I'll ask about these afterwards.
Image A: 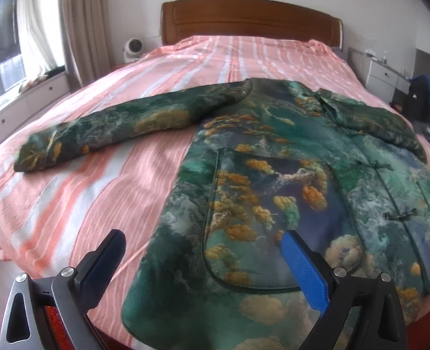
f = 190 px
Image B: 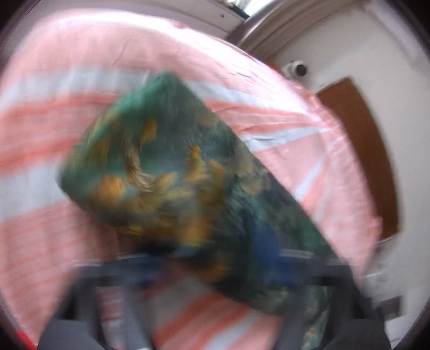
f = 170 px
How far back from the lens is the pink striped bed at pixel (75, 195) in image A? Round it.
0.19 metres.
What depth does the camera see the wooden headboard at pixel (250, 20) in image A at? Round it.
1.33 metres.
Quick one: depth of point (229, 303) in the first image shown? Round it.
0.10 metres.
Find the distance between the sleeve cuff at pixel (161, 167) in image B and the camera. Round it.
0.10 metres.
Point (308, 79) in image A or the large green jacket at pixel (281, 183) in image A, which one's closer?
The large green jacket at pixel (281, 183) in image A.
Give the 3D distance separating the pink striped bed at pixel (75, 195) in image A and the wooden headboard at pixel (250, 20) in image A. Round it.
1.94 metres.
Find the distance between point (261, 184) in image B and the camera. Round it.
0.16 metres.
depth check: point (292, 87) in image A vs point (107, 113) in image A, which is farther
Point (292, 87) in image A.
